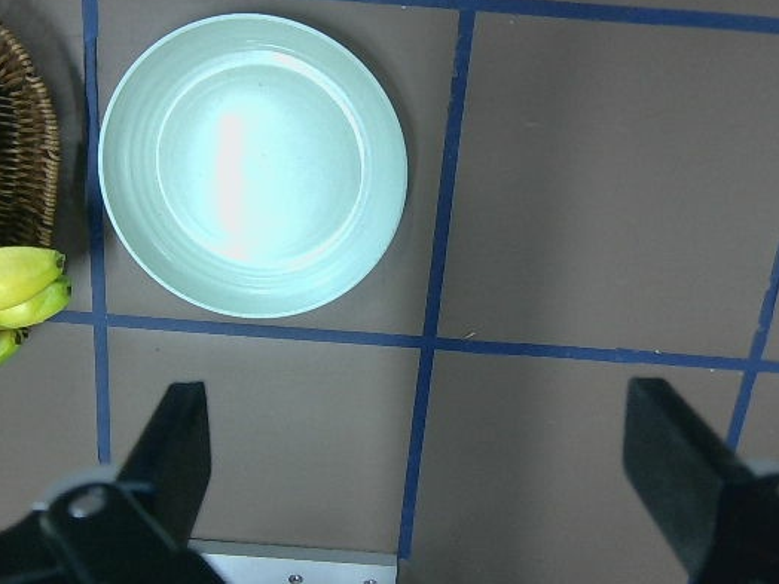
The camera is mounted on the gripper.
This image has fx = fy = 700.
How much higher or lower than the tool line is the plate at (253, 153), as seen by the wrist camera (meters)?
Answer:
0.023 up
Which side would I find the plate at (253, 153) on relative to my fingers, left or right?
Answer:
left
How far does the camera sit from the plate at (253, 153) (meters)?
Answer:
0.458
